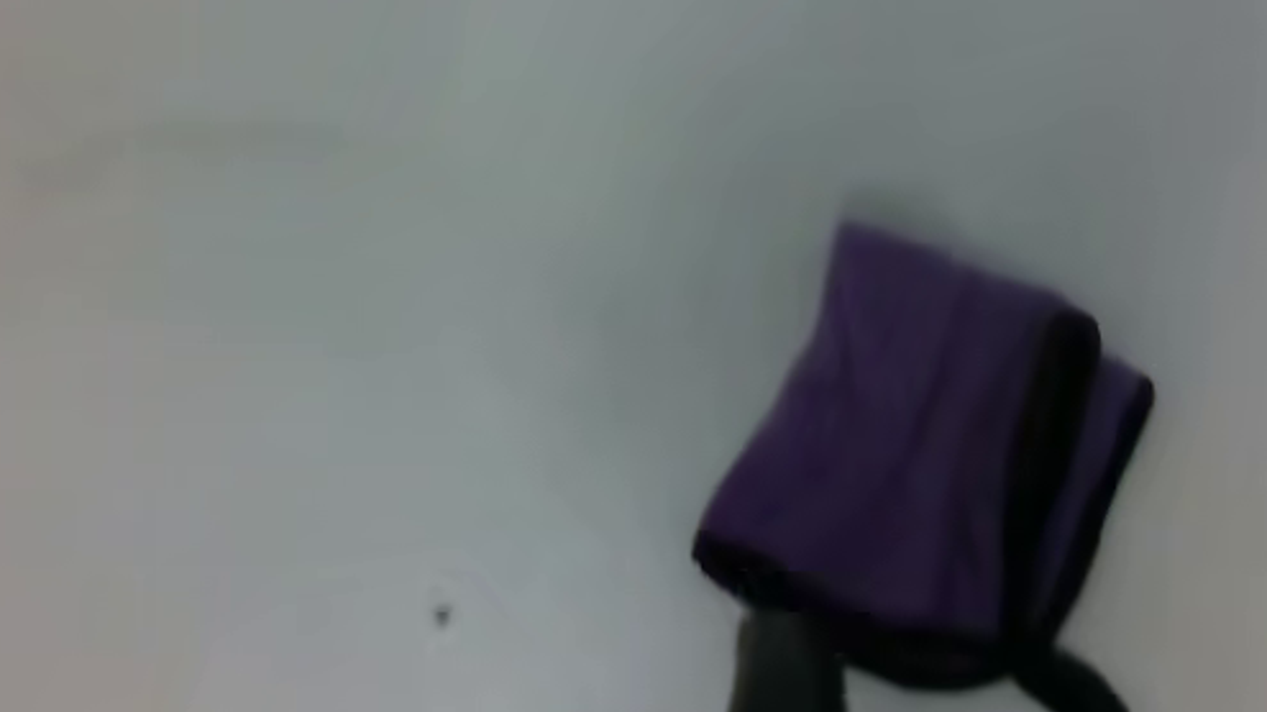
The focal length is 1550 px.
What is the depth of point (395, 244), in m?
0.44
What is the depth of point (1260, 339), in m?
0.44
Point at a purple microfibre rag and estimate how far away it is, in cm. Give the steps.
Position in the image: (917, 500)
Edge pixels: (893, 680), (1035, 287)
Size in the image = √((1035 - 893)² + (680 - 287)²) = 418 px
Real size ≈ 11.8 cm
Distance = focal length · real size / size in the image = 1550 · 11.8 / 418 = 43.8 cm
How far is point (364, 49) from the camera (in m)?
0.44
